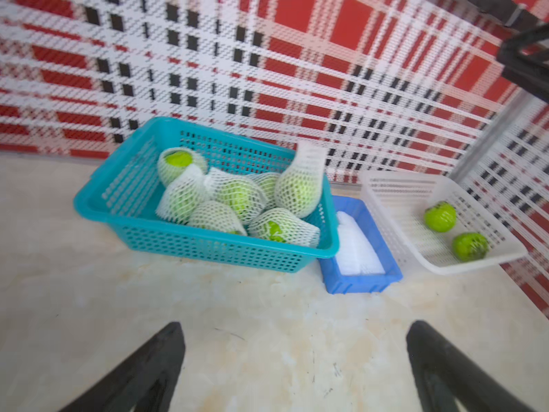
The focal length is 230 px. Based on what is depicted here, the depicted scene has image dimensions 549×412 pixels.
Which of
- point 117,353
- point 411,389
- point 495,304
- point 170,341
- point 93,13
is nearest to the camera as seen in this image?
point 170,341

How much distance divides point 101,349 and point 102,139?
1.283 feet

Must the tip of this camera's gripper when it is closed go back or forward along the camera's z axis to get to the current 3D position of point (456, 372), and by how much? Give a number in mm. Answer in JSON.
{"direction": "back", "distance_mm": 31}

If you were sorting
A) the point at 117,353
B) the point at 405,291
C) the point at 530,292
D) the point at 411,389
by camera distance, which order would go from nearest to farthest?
1. the point at 117,353
2. the point at 411,389
3. the point at 405,291
4. the point at 530,292

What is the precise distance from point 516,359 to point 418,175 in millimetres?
403

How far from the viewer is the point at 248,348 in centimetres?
32.3

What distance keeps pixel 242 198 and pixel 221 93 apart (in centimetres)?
22.6

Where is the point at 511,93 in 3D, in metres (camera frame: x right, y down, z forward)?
(0.668, -0.296, 0.587)

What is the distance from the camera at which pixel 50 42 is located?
39.1 cm

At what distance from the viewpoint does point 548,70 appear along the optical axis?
0.147m

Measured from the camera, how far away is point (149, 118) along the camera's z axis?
503 millimetres

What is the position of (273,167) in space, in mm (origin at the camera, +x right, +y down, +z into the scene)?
(1, -81, 520)

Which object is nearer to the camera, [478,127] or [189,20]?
[189,20]

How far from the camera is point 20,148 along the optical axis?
19.44 inches

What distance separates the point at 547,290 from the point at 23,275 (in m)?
1.050

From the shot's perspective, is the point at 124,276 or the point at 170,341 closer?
the point at 170,341

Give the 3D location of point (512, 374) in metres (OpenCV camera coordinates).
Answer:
(0.425, 0.280, 0.376)

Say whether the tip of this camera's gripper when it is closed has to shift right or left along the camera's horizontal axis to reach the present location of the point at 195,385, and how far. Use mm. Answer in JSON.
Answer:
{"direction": "left", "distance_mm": 100}

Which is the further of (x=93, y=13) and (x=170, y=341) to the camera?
(x=93, y=13)

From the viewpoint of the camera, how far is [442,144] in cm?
67.9

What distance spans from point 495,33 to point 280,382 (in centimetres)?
78.1

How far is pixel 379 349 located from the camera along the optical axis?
35.8 centimetres

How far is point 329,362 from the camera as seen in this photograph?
0.331 m

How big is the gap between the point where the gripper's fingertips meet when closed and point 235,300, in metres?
0.290

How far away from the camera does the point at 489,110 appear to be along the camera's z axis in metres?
0.616

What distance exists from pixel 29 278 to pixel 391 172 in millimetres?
668

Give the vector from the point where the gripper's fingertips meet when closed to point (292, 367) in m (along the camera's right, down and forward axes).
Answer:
(0.017, 0.157, 0.221)
